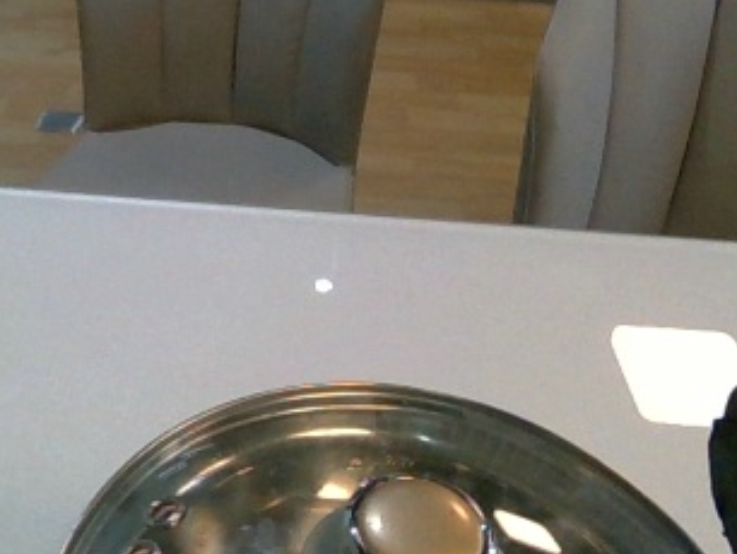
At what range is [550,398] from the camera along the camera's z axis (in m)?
0.67

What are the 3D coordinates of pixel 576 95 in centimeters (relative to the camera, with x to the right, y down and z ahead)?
(23.4, -20.8, 112.6)

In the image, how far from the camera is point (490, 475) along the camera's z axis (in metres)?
0.42

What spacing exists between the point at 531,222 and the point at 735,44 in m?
0.32

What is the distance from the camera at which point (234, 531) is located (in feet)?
1.28

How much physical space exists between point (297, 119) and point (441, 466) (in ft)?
3.76

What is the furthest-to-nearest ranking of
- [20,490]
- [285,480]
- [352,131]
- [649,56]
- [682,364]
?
[352,131] > [649,56] > [682,364] > [20,490] > [285,480]

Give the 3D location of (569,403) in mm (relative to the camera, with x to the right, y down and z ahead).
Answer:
(129, 81, 663)

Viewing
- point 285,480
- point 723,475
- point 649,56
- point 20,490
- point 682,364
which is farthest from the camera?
point 649,56

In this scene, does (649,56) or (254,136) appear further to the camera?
(254,136)

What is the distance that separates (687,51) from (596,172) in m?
0.18

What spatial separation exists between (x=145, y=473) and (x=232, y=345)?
294mm

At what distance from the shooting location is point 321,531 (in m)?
0.33

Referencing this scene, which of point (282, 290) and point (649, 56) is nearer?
point (282, 290)

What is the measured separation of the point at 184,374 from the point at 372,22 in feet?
2.77

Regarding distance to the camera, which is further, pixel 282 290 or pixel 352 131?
pixel 352 131

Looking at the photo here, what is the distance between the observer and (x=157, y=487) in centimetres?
37.2

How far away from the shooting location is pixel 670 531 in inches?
15.40

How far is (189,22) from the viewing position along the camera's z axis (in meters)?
1.48

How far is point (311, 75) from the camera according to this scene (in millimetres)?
1450

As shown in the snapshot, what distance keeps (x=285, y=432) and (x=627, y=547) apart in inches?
5.42

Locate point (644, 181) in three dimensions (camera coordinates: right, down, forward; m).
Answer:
(0.338, -0.121, 1.251)

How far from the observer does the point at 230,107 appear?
1.56m
